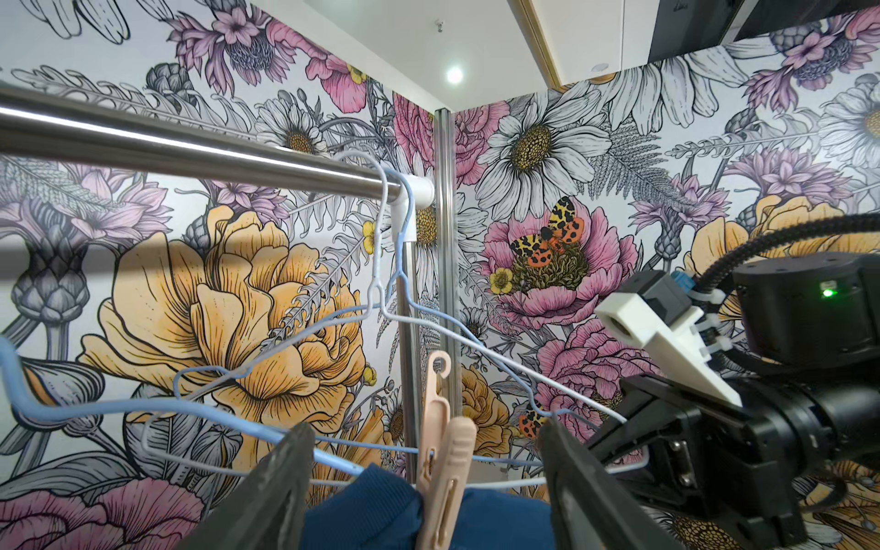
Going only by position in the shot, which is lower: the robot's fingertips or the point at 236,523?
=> the point at 236,523
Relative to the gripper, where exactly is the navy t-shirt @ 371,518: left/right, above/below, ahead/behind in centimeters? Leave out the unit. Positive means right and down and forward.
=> [-2.3, 4.7, 0.3]
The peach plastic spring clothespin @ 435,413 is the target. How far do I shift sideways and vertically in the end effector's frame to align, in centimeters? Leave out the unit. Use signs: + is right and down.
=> [0.2, 3.8]
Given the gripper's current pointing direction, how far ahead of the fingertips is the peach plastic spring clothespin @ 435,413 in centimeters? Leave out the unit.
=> 4.0
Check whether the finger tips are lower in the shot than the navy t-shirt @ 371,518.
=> no
